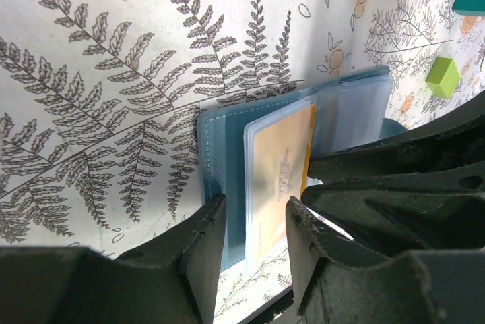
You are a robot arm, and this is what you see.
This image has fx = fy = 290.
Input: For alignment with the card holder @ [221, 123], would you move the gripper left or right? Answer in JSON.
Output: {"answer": "left"}
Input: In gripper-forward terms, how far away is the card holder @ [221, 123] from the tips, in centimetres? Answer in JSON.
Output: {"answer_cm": 1.5}
